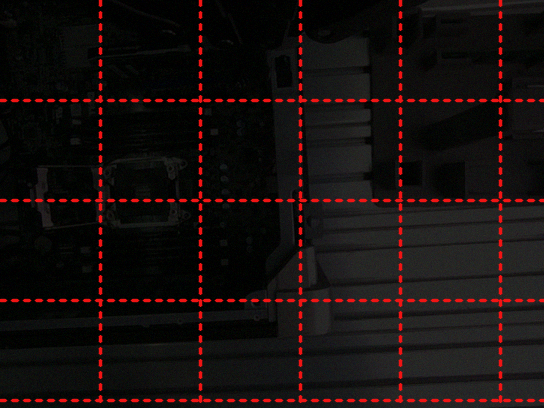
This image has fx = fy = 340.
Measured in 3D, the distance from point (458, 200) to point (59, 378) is 49.8 centimeters.
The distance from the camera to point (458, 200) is 37.4 centimeters.
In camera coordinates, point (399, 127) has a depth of 37.2 centimeters.
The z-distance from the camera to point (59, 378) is 38.4 centimeters.
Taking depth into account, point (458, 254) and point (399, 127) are 15.9 centimeters apart.
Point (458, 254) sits 38.0 centimeters from the camera.
